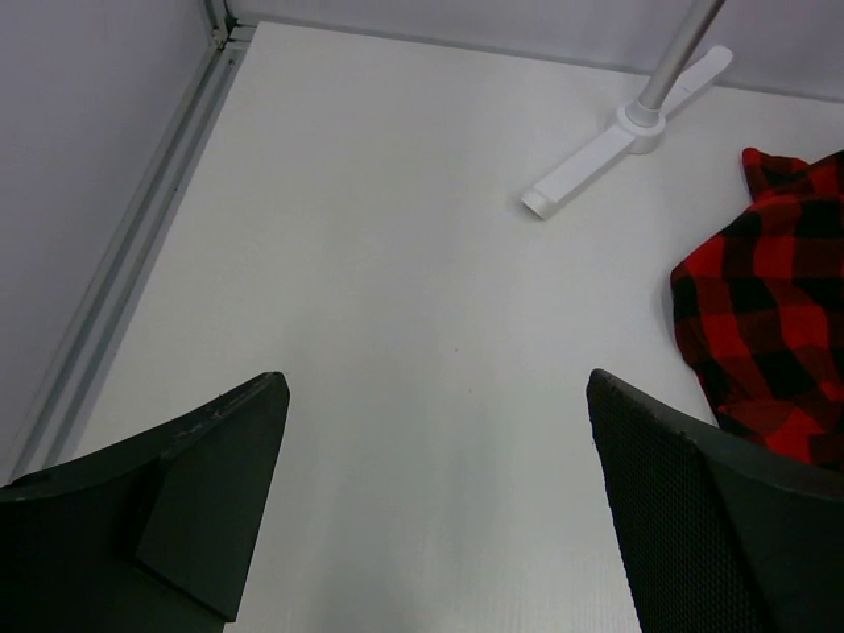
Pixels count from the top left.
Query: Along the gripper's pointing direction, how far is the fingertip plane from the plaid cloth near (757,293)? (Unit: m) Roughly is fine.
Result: Still 0.24 meters.
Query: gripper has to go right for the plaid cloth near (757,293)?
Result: Yep.
